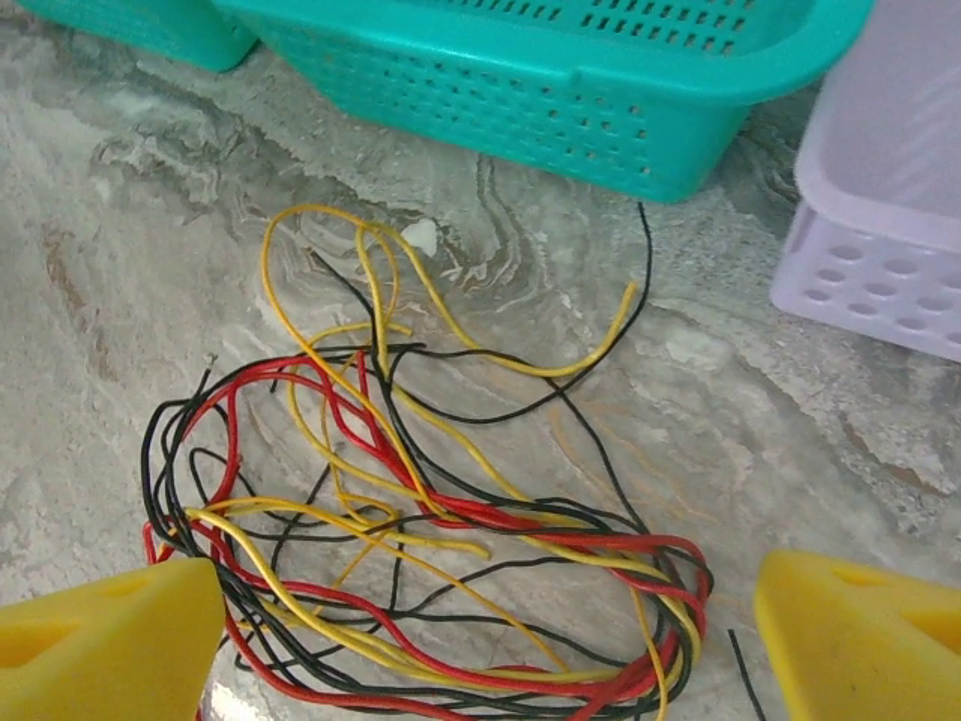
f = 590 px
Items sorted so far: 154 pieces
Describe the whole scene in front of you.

A loosely looped bundle of red, black and yellow wires lies on a grey, marble-patterned surface. Teal plastic baskets are along the top, and a pale lilac one with round holes is on the right. My two yellow gripper fingers reach in from the bottom corners.

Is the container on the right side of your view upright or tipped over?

Upright

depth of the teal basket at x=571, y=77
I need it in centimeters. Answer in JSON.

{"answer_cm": 15.7}

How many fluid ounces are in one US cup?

8 fluid ounces

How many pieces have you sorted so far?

154 pieces

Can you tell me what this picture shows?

It shows a loose tangle of red, yellow and black wires on a grey marbled surface, with plastic baskets behind it and two yellow gripper fingers at the lower edges.

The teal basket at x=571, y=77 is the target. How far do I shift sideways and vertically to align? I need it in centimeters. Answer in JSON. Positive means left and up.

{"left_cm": -2.3, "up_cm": 7.4}

